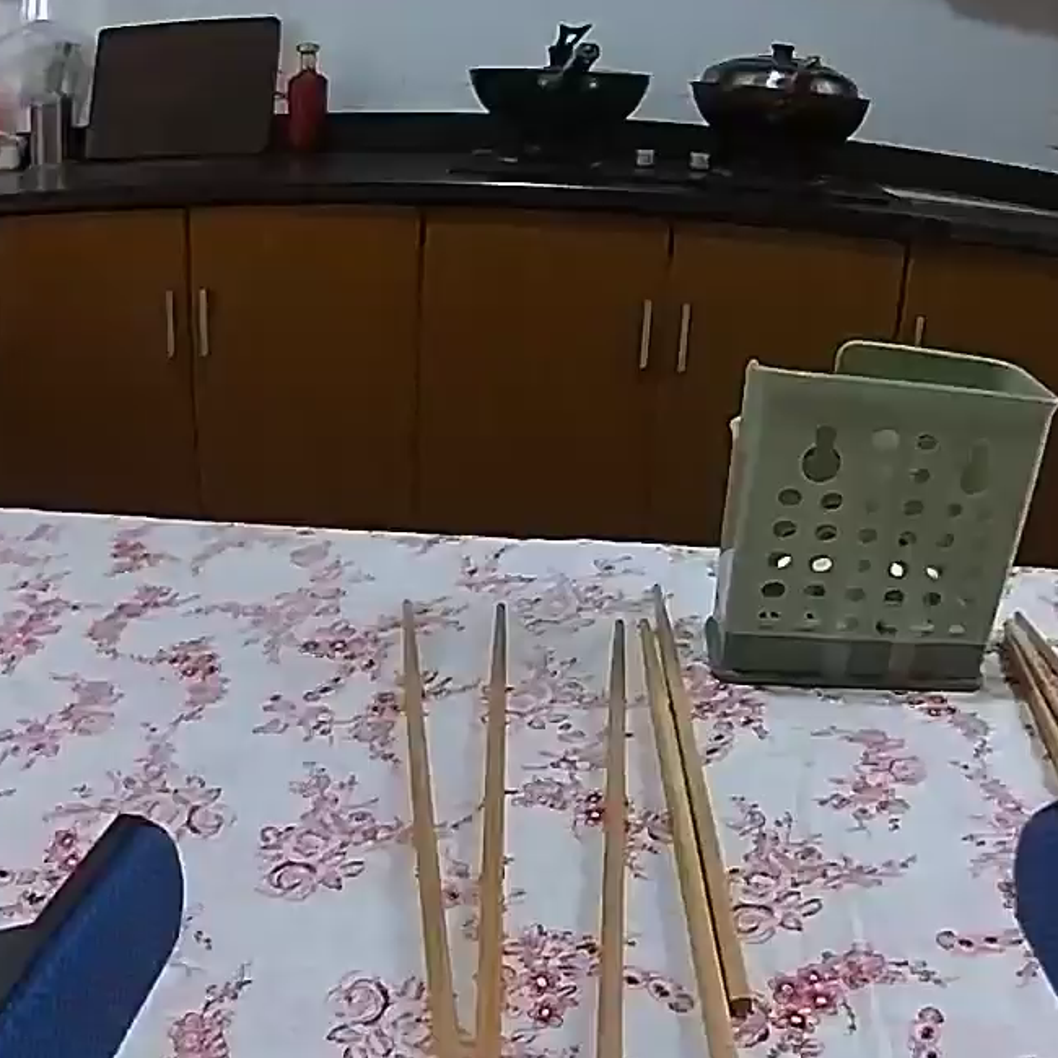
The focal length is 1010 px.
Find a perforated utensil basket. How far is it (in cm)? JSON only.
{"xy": [878, 482], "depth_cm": 40.6}
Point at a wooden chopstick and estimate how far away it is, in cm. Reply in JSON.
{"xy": [417, 733], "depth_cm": 38.8}
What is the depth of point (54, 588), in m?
0.466
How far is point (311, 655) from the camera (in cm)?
43.4
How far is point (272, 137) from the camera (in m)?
1.876
